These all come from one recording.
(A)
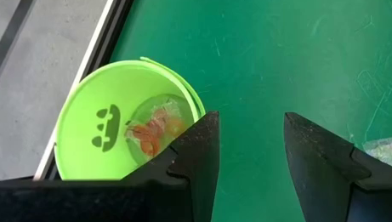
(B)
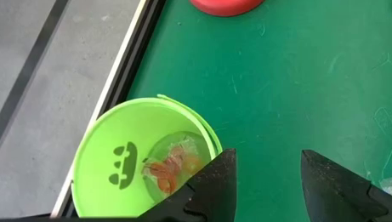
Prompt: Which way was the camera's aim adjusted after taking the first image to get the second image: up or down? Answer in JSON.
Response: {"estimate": "up"}

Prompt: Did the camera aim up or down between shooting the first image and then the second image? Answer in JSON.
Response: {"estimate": "up"}

